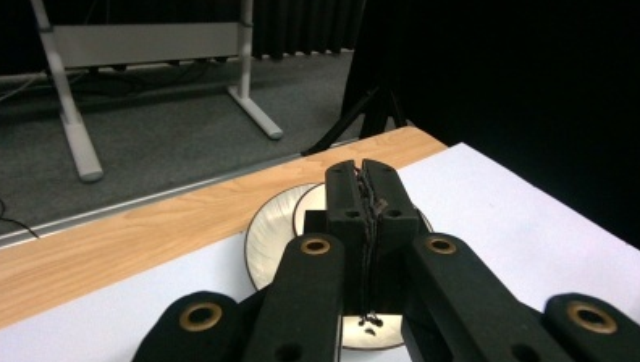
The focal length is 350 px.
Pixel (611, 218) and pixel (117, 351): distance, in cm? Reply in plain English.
A string stretched from pixel (611, 218) to pixel (117, 351) would measure 100.5 centimeters.

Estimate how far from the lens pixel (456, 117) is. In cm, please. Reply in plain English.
The range from the camera to pixel (456, 117) is 112.6 centimeters.

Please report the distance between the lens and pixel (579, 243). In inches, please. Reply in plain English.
Seen from the camera, pixel (579, 243) lies at a depth of 16.6 inches.

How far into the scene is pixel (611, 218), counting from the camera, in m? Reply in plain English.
From where the picture was taken, pixel (611, 218) is about 0.812 meters away.

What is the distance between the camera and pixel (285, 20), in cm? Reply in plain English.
The depth of pixel (285, 20) is 218.5 centimeters.

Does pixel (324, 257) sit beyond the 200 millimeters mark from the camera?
No

